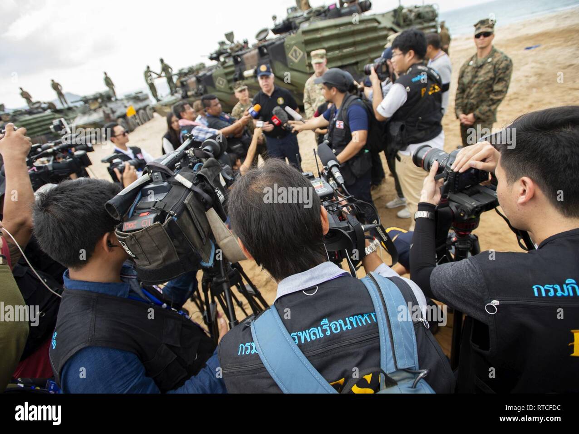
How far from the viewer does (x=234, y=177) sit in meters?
2.20

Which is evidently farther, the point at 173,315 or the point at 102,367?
the point at 173,315

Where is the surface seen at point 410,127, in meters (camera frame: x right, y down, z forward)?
(1.30, -0.96, 3.17)

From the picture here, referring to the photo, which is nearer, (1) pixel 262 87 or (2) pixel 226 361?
(2) pixel 226 361

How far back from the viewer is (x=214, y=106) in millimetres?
4790

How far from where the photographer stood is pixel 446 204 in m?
1.69

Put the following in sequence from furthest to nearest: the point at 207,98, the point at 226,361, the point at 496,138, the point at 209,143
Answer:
1. the point at 207,98
2. the point at 209,143
3. the point at 496,138
4. the point at 226,361

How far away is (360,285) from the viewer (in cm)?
99

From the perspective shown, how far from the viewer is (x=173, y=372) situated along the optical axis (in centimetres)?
142

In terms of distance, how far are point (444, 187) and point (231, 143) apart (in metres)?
3.73

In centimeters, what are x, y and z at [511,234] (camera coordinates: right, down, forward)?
(275, 22, 367)

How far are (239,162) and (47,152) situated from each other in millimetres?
2468

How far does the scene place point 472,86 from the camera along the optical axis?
160 inches

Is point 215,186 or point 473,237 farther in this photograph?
point 473,237

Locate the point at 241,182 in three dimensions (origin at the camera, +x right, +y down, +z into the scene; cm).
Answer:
(-18, -13, 114)

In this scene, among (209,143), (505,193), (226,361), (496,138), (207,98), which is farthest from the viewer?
(207,98)

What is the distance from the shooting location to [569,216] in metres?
1.01

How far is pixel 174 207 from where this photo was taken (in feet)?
4.37

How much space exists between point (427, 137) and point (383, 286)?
2.71 metres

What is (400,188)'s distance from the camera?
4855mm

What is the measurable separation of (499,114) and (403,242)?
689cm
